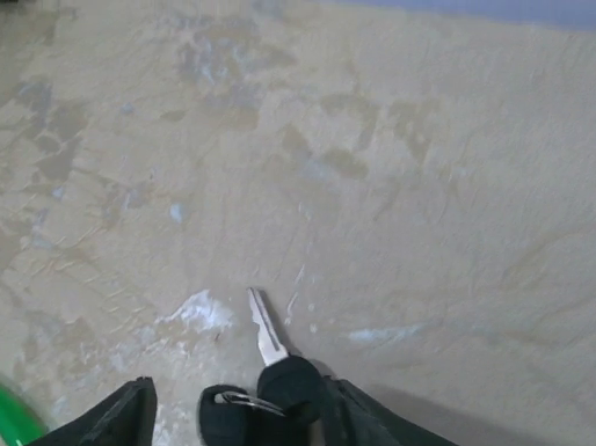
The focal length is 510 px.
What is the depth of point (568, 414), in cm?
13.8
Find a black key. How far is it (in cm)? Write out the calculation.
Pixel: (289, 382)
Edges: (281, 407), (311, 365)
Span in the image = sqrt((311 - 281)^2 + (407 - 365)^2) = 52 px
Physical span ≈ 1.7 cm
Distance from the camera = focal length * physical span / span in the image = 510 * 1.7 / 52 = 16.7 cm
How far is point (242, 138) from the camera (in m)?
0.212
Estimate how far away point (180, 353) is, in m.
0.198
